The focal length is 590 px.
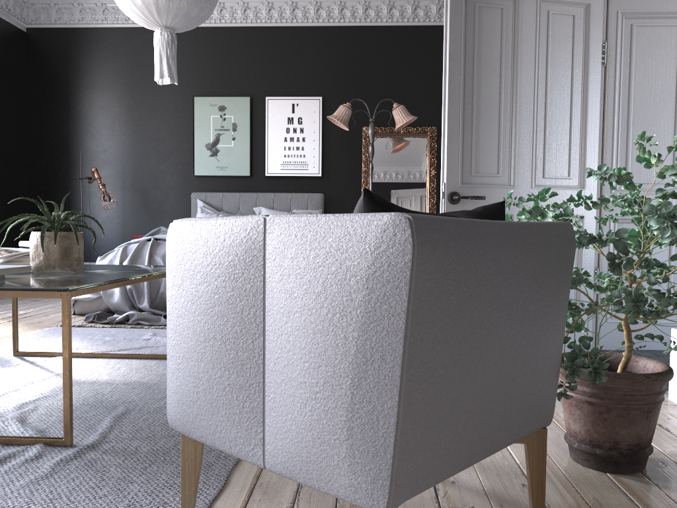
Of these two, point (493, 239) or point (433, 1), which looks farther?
point (433, 1)

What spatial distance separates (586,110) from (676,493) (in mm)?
2644

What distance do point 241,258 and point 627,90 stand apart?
3470 mm

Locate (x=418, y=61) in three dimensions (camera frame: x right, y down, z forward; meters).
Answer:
(1.06, -2.71, 7.77)

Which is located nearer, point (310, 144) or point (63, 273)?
point (63, 273)

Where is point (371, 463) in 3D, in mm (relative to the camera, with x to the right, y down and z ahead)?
(61, 362, 1073)

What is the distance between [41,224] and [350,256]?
822cm

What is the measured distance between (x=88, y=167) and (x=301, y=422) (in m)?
7.85

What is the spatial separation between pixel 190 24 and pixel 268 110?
358 cm

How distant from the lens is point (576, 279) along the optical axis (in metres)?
1.79

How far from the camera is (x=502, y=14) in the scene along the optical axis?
360 cm

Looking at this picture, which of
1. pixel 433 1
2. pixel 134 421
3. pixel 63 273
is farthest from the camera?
pixel 433 1

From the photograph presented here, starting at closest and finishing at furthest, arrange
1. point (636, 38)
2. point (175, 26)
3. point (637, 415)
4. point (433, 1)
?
point (637, 415) → point (636, 38) → point (175, 26) → point (433, 1)

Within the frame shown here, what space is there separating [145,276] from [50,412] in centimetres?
70

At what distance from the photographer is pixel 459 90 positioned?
3546 millimetres

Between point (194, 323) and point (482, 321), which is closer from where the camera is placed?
point (482, 321)

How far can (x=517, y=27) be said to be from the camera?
3.61 meters

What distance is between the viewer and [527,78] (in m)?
3.63

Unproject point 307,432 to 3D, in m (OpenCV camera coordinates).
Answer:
(-0.06, 0.33, 1.16)

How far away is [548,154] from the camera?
3718 mm

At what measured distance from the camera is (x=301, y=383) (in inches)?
45.9

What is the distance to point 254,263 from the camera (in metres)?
1.26

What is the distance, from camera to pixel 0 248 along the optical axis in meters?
3.06
